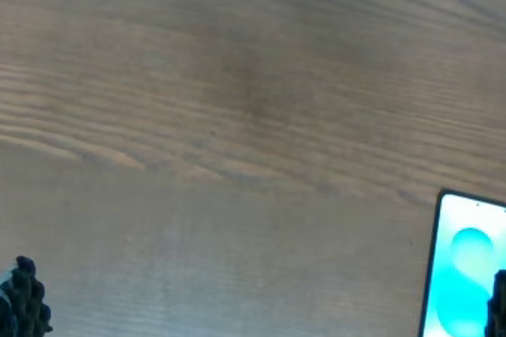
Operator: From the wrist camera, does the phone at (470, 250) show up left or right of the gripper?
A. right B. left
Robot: A. right
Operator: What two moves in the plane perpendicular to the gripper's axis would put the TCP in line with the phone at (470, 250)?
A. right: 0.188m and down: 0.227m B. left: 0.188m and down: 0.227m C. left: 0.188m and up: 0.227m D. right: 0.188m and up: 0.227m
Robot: A. right: 0.188m and down: 0.227m
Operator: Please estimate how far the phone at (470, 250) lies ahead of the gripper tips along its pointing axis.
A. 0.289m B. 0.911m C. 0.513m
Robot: A. 0.289m
